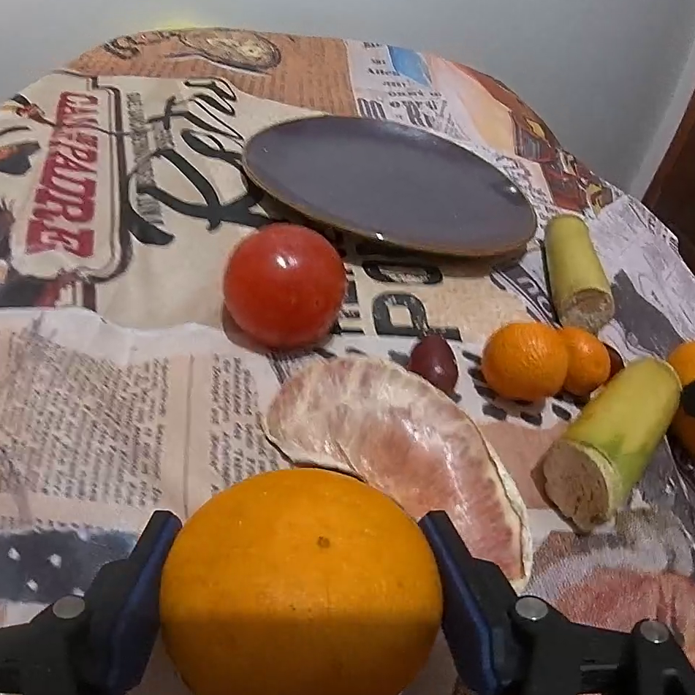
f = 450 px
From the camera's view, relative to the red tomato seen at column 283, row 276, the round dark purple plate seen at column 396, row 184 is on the right.
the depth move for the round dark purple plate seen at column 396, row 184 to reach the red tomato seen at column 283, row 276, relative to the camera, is closer
